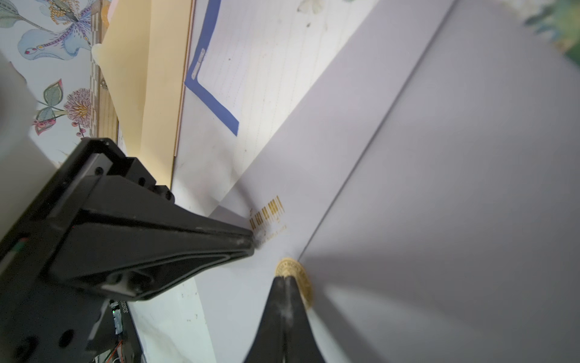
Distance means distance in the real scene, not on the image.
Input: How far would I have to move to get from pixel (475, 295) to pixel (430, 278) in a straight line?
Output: approx. 1.1 cm
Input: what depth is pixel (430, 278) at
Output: approx. 6.6 cm
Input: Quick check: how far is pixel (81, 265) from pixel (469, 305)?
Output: approx. 13.2 cm
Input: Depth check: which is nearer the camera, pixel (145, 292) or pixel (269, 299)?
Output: pixel (269, 299)
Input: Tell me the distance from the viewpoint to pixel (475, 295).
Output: approx. 5.9 cm
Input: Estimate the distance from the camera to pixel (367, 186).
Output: approx. 7.8 cm
